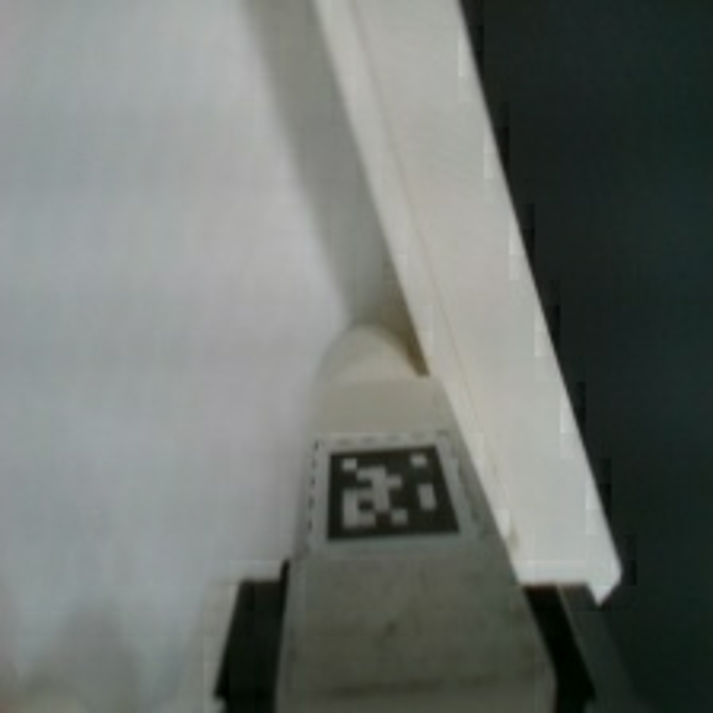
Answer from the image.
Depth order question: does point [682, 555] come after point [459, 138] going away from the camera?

yes

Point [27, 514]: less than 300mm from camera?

yes

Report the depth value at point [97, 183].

137mm

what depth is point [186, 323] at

142mm

